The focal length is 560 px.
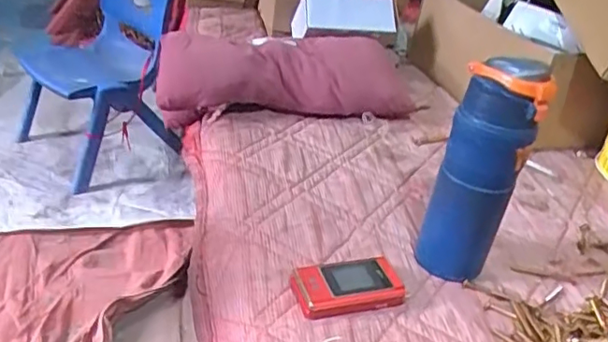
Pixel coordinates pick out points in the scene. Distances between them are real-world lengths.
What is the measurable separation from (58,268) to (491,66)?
3.261 ft

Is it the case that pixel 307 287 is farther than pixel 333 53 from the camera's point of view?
No

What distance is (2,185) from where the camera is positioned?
1276 millimetres

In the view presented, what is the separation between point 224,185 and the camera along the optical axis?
2.263ft

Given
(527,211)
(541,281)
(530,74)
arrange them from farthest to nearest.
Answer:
(527,211) → (541,281) → (530,74)

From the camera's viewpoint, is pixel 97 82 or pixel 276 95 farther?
pixel 97 82

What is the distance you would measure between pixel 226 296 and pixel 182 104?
345mm

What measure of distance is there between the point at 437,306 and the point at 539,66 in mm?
243

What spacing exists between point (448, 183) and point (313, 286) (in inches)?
6.56

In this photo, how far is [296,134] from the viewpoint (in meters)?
0.81

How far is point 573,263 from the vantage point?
2.098 ft

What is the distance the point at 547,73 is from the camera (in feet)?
1.62

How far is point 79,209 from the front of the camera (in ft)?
4.11

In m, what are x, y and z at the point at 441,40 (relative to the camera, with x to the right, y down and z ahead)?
(0.263, -0.251, 1.084)

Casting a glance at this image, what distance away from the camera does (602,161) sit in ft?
2.74

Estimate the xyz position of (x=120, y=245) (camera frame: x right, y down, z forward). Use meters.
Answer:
(-0.396, 0.160, 1.216)

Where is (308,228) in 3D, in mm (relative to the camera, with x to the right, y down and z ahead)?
(5, 64, 624)

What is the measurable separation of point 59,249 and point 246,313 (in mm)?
823

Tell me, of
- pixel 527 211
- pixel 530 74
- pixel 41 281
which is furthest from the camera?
pixel 41 281

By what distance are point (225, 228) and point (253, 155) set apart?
148mm

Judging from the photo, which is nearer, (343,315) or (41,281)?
(343,315)

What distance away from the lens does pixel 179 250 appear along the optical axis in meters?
1.21

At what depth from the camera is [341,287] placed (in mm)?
529
